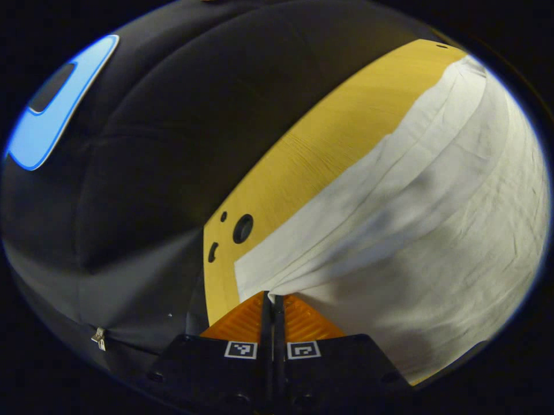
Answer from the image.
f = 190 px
between the point at x=249, y=208 and the point at x=418, y=225 which is further from camera

the point at x=249, y=208

between the point at x=264, y=218 and the point at x=394, y=278 which is further from camera

the point at x=264, y=218

between the point at x=419, y=247 and the point at x=236, y=199 which is further from camera

the point at x=236, y=199

Give me the depth of the point at x=397, y=275.

10.2 centimetres

Estimate the true distance between the point at x=249, y=208 and the point at x=419, y=247.

26.0 centimetres

